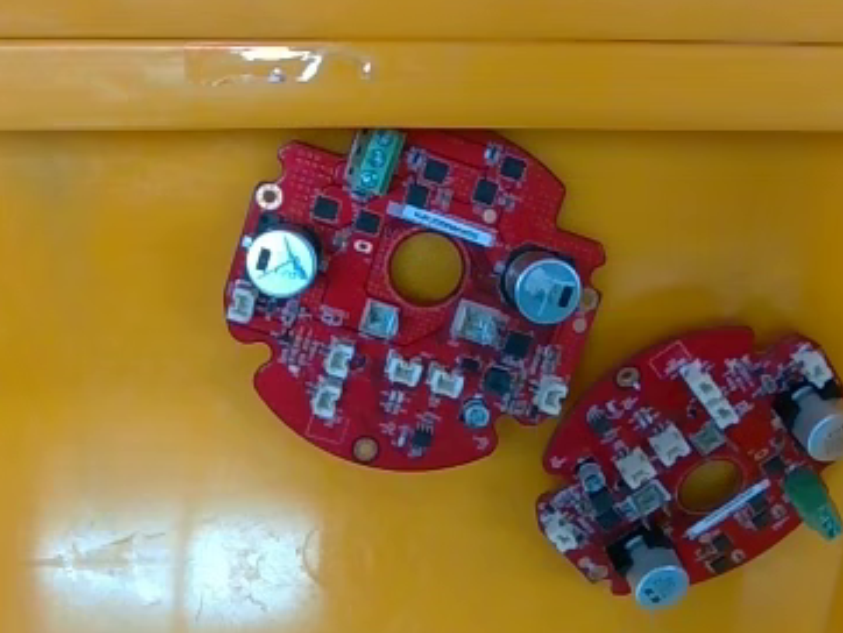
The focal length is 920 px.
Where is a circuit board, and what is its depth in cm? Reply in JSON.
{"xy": [310, 264], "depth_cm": 21.1}
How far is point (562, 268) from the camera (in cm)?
21.8
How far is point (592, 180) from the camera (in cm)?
23.2
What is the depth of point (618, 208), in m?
0.236
